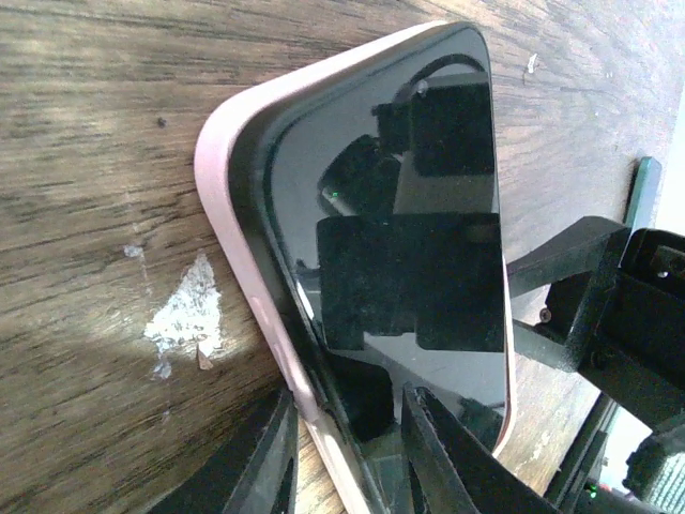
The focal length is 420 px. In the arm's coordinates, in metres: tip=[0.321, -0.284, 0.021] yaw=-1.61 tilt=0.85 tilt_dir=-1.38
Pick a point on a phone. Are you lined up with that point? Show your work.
Phone: pixel (346, 171)
Where the gripper would land if lowered straight down: (349, 413)
Gap right in the picture ≈ -0.004 m
Gap up in the picture ≈ 0.054 m
Picture right, in the arm's axes = (cos(yaw), sin(yaw)) = (cos(-1.61), sin(-1.61)) = (-0.039, -0.999)
Picture up, in the arm's axes = (-sin(yaw), cos(yaw)) = (0.999, -0.039)
Move = gap right * picture right + gap up * picture up = -0.004 * (-0.039, -0.999) + 0.054 * (0.999, -0.039) = (0.054, 0.002) m
Goal = tip + move = (0.321, -0.284) + (0.054, 0.002) = (0.375, -0.282) m
Length of the move = sqrt(0.054^2 + 0.002^2) = 0.054 m
Lined up (within 0.02 m)? 0.054 >= 0.02, so no
